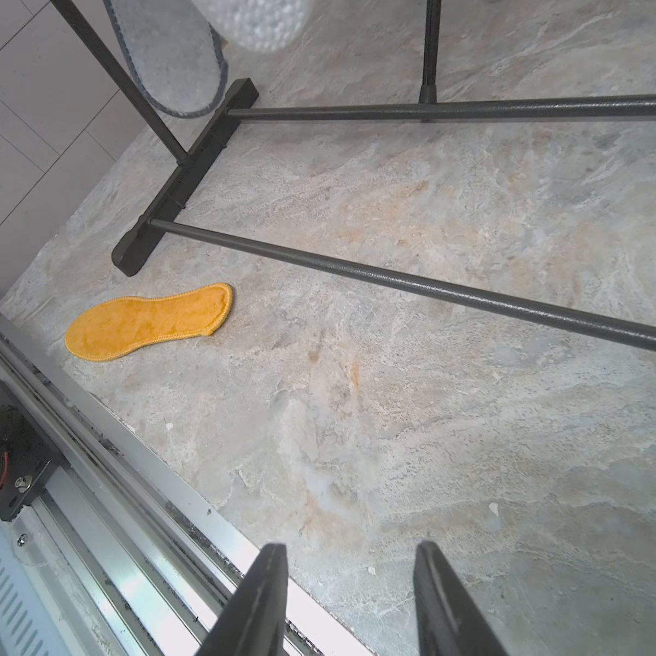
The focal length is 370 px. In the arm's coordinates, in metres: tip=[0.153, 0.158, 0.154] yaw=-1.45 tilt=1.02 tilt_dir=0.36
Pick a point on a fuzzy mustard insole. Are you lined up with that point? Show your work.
Fuzzy mustard insole: at (124, 324)
Spot straight below the gripper: (437, 565)
Offset right in the picture ~ -0.325 m
Offset up in the picture ~ 0.220 m
Picture right, in the arm's axes = (cos(yaw), sin(yaw)) = (cos(-1.45), sin(-1.45)) = (0.121, -0.993)
Picture up, in the arm's axes = (-sin(yaw), cos(yaw)) = (0.993, 0.121)
Move = offset right * picture right + offset up * picture up = -0.325 * (0.121, -0.993) + 0.220 * (0.993, 0.121) = (0.179, 0.349) m
Goal = tip + move = (0.153, 0.158) + (0.179, 0.349) = (0.332, 0.507) m
Distance to move = sqrt(0.179**2 + 0.349**2) = 0.392 m
Lined up (within 0.02 m)? 0.392 >= 0.02, so no
